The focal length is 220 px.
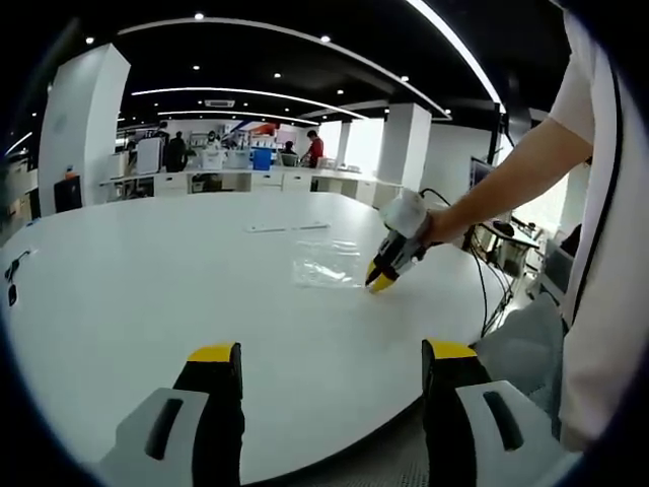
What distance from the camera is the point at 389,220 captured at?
347mm

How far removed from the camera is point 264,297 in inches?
13.81

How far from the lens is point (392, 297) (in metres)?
0.409

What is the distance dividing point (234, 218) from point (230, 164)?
7.113ft

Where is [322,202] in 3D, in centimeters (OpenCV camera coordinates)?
(-3.7, -21.6, 110.6)

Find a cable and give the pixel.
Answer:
(483, 289)

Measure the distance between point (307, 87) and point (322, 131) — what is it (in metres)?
1.714

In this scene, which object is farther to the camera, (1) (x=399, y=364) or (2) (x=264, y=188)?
(2) (x=264, y=188)

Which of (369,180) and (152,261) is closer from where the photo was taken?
(152,261)

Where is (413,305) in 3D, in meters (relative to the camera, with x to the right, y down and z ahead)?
(0.166, 0.123, 0.392)

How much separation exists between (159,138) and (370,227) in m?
2.514

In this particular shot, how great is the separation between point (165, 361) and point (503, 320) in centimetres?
63.6

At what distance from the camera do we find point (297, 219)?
77.6cm

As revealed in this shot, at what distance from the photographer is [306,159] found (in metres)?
4.241

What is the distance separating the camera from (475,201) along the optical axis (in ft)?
0.952

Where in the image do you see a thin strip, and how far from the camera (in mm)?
(287,228), 674 mm

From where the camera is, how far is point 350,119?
5566 mm

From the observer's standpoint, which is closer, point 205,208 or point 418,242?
point 418,242

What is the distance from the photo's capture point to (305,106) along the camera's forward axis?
543.3 centimetres
